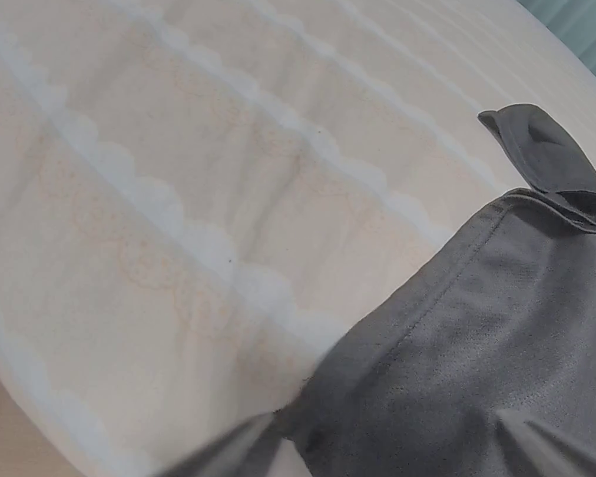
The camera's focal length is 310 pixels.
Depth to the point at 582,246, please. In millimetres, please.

Measured from the camera, the point at 582,246 is 142 mm away.

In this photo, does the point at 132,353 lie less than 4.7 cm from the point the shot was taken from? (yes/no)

no

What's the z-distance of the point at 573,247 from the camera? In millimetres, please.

Seen from the camera, the point at 573,247 lies at a depth of 143 mm.

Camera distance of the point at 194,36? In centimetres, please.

From the lens, the point at 194,36 is about 16.9 cm away.

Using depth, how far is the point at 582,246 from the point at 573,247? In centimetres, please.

Taking depth into account, the point at 582,246 and the point at 573,247 are 0.8 cm apart.

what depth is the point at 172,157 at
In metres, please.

From the viewpoint of this photo, the point at 172,157 is 0.129 m away.

